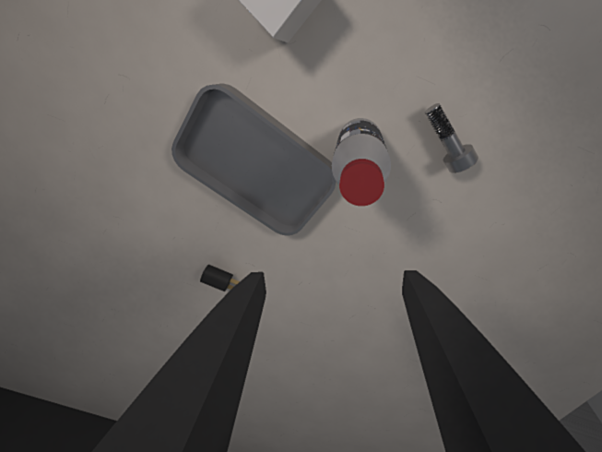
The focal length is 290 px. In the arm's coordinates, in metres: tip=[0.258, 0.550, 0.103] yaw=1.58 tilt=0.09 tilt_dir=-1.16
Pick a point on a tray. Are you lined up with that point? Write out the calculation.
Tray: at (252, 160)
Where the gripper would land: (347, 161)
Gap right in the image ≈ -0.108 m
Gap up in the image ≈ 0.001 m
Image right, in the arm's axes = (cos(yaw), sin(yaw)) = (cos(1.58), sin(1.58)) = (-0.009, 1.000)
Image up, in the arm's axes = (-sin(yaw), cos(yaw)) = (-1.000, -0.009)
Move = gap right × image right + gap up × image up = -0.108 × (-0.009, 1.000) + 0.001 × (-1.000, -0.009) = (0.000, -0.108) m
Target = tip + move = (0.258, 0.550) + (0.000, -0.108) = (0.258, 0.442) m
Distance to move = √(0.000² + (-0.108)²) = 0.108 m
Lined up (within 0.02 m)? 0.108 ≥ 0.02, so no
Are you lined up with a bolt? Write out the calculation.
Bolt: at (451, 142)
Where the gripper would land: (347, 161)
Gap right in the image ≈ 0.102 m
Gap up in the image ≈ 0.026 m
Image right, in the arm's axes = (cos(yaw), sin(yaw)) = (cos(1.58), sin(1.58)) = (-0.009, 1.000)
Image up, in the arm's axes = (-sin(yaw), cos(yaw)) = (-1.000, -0.009)
Move = gap right × image right + gap up × image up = 0.102 × (-0.009, 1.000) + 0.026 × (-1.000, -0.009) = (-0.027, 0.102) m
Target = tip + move = (0.258, 0.550) + (-0.027, 0.102) = (0.231, 0.652) m
Distance to move = √((-0.027)² + 0.102²) = 0.106 m
Lined up (within 0.02 m)? 0.106 ≥ 0.02, so no
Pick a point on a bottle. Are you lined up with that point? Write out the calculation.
Bottle: at (361, 171)
Where the gripper would land: (347, 161)
Gap right in the image ≈ 0.013 m
Gap up in the image ≈ 0.033 m (measured in the arm's xy plane; from this camera angle, the point appears below the landing spot)
Image right, in the arm's axes = (cos(yaw), sin(yaw)) = (cos(1.58), sin(1.58)) = (-0.009, 1.000)
Image up, in the arm's axes = (-sin(yaw), cos(yaw)) = (-1.000, -0.009)
Move = gap right × image right + gap up × image up = 0.013 × (-0.009, 1.000) + 0.033 × (-1.000, -0.009) = (-0.033, 0.013) m
Target = tip + move = (0.258, 0.550) + (-0.033, 0.013) = (0.225, 0.563) m
Distance to move = √((-0.033)² + 0.013²) = 0.035 m
Lined up (within 0.02 m)? 0.035 ≥ 0.02, so no
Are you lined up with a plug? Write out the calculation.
Plug: at (218, 278)
Where the gripper would land: (347, 161)
Gap right in the image ≈ -0.172 m
Gap up in the image ≈ -0.160 m
Image right, in the arm's axes = (cos(yaw), sin(yaw)) = (cos(1.58), sin(1.58)) = (-0.009, 1.000)
Image up, in the arm's axes = (-sin(yaw), cos(yaw)) = (-1.000, -0.009)
Move = gap right × image right + gap up × image up = -0.172 × (-0.009, 1.000) + (-0.160) × (-1.000, -0.009) = (0.162, -0.171) m
Target = tip + move = (0.258, 0.550) + (0.162, -0.171) = (0.420, 0.379) m
Distance to move = √(0.162² + (-0.171)²) = 0.236 m
Lined up (within 0.02 m)? 0.236 ≥ 0.02, so no
